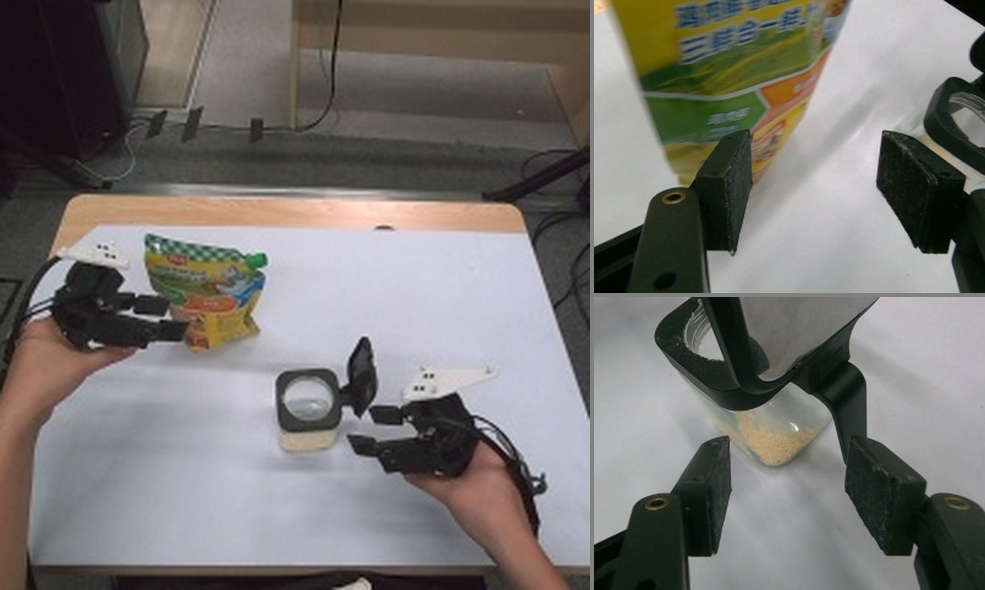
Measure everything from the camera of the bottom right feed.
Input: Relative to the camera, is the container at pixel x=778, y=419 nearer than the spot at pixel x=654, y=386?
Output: yes
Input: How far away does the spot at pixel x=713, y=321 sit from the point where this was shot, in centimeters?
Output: 5.3 centimeters.
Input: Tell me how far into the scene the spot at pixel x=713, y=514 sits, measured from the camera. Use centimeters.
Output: 7.2 centimeters, roughly.
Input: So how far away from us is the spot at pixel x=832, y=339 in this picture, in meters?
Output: Its depth is about 0.090 meters.
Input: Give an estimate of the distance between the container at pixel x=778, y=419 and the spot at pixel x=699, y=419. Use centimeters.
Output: Just about 6.4 centimeters.
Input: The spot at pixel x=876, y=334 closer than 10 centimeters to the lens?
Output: no
